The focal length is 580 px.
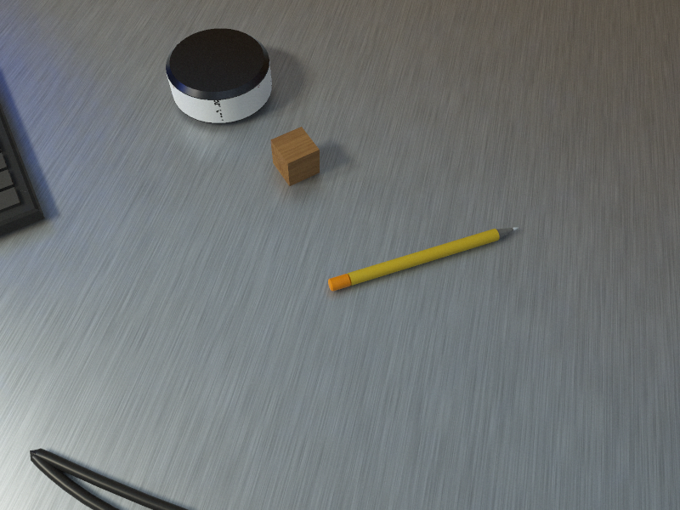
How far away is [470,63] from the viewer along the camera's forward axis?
0.535 m

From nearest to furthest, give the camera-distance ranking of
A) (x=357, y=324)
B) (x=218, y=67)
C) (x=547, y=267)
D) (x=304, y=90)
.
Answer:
(x=357, y=324) → (x=547, y=267) → (x=218, y=67) → (x=304, y=90)

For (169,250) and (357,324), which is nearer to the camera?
(357,324)

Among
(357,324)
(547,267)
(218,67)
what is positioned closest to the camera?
(357,324)

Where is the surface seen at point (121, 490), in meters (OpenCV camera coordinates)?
(-0.124, 0.134, 0.332)

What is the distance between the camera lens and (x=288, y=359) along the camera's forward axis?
15.04 inches

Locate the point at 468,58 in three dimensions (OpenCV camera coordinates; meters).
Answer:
(0.119, -0.182, 0.538)

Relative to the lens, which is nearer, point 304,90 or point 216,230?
point 216,230

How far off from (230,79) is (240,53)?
3.1cm

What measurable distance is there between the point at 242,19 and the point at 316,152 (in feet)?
0.672

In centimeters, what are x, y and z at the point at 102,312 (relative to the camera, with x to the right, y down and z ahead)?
(-16.2, 3.9, 39.6)

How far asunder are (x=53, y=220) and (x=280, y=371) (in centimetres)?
21.1

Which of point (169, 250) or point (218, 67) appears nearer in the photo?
point (169, 250)

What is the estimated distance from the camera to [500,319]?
1.315 ft

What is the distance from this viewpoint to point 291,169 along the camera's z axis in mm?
441

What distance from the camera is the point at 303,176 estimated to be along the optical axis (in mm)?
456

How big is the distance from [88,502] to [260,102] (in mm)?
320

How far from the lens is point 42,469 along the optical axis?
0.337m

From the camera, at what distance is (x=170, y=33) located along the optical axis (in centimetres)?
54.7

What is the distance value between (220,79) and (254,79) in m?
0.027

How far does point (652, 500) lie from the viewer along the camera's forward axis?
0.342 meters

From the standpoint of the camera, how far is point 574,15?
1.884 feet

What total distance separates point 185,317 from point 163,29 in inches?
11.97
